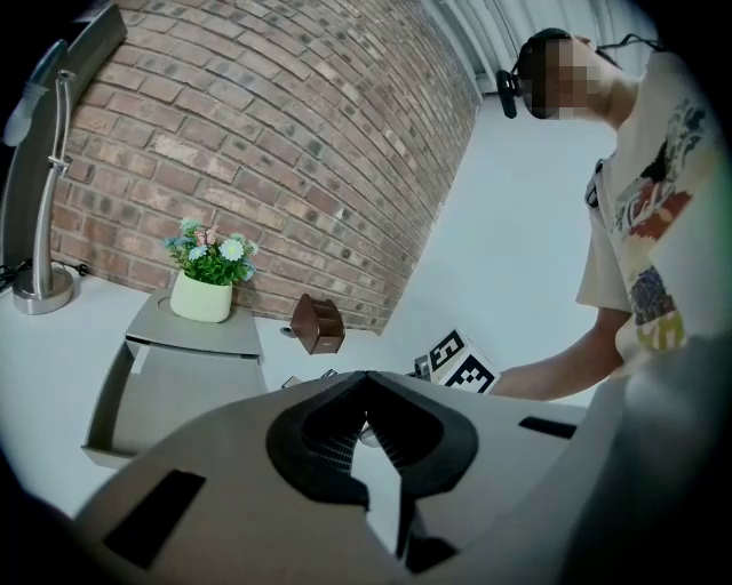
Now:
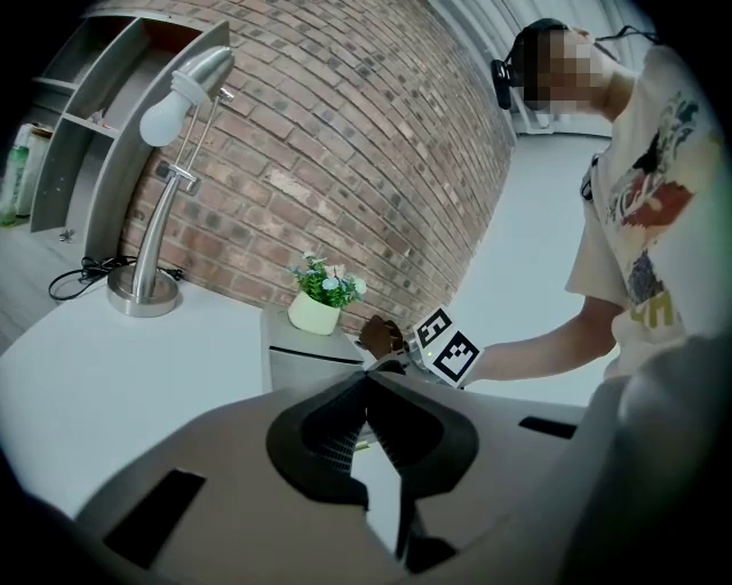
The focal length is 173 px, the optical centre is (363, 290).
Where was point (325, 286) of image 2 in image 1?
[193, 256]
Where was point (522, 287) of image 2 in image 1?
[492, 251]
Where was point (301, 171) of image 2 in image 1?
[188, 131]
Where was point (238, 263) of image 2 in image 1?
[131, 247]
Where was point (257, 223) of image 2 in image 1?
[144, 198]
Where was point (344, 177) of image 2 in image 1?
[240, 127]
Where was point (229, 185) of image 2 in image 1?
[118, 164]
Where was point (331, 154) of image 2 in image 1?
[223, 106]
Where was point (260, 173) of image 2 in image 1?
[146, 143]
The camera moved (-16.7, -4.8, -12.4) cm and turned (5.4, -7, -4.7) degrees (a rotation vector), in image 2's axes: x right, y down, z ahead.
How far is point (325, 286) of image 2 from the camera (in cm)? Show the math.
In image 1: (193, 256)
Lens distortion: too large to triangulate
Depth ≈ 37.7 cm
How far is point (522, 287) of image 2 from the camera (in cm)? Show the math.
In image 1: (492, 251)
Lens distortion: too large to triangulate
Depth ≈ 72.6 cm
